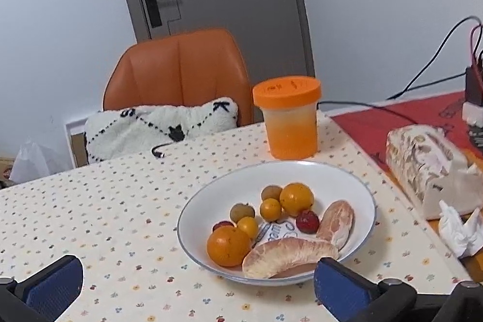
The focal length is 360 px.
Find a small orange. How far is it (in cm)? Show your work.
Location: (227, 242)
Endpoints: (210, 234), (244, 257)
Size in pixels = sqrt((244 - 210)^2 + (257 - 234)^2) = 41 px
True size: about 3.9 cm
Distance from the camera = focal length * true size / size in pixels = 360 * 3.9 / 41 = 34.2 cm
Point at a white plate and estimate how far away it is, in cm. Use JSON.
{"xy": [330, 183], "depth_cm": 40.1}
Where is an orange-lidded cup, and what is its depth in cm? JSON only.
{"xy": [287, 102], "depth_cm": 47.8}
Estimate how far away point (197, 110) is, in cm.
100.3
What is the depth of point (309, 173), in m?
0.42
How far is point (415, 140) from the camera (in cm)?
37.0
